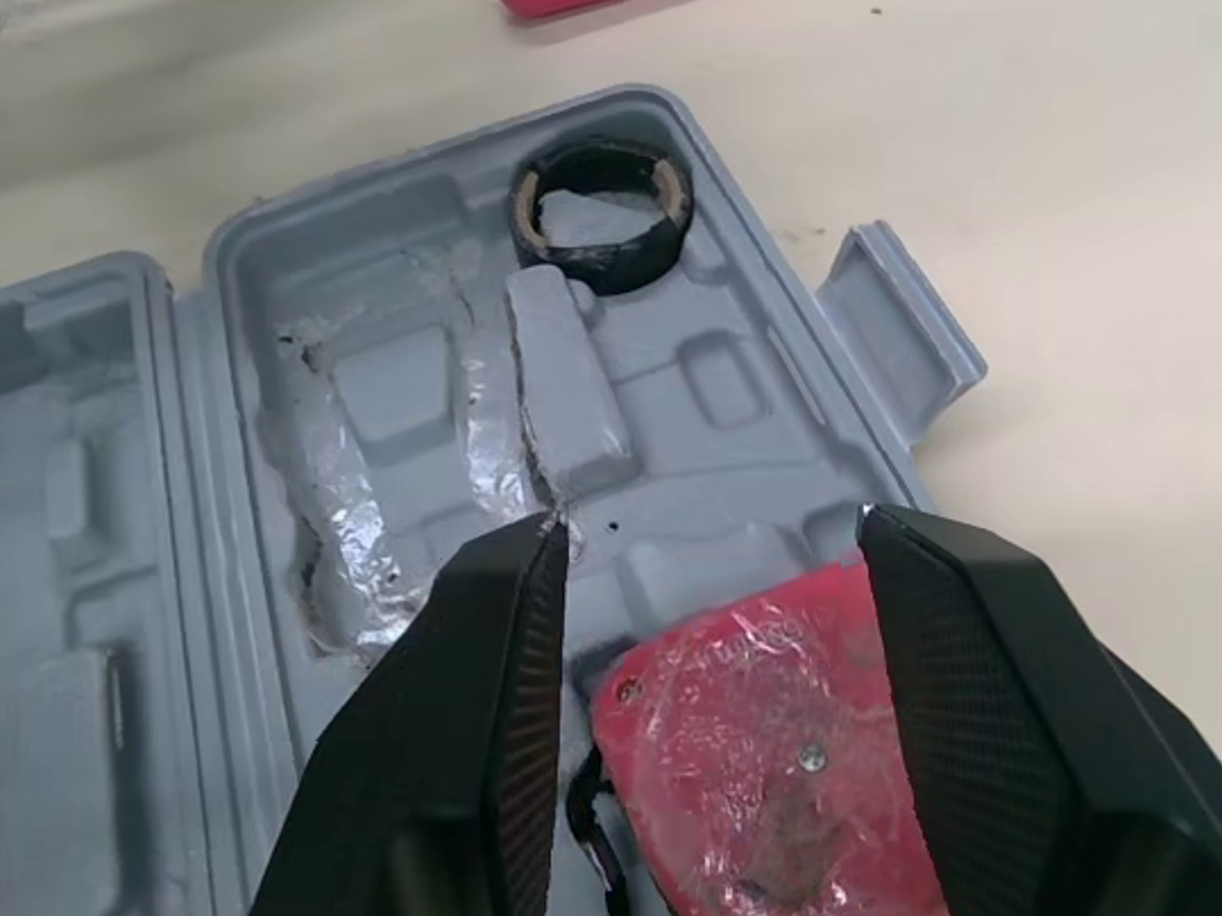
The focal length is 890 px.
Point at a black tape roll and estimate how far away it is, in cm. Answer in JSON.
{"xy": [590, 166], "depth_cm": 21.9}
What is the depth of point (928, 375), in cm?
16.5
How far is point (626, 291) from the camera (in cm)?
20.7
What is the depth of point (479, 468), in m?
0.192
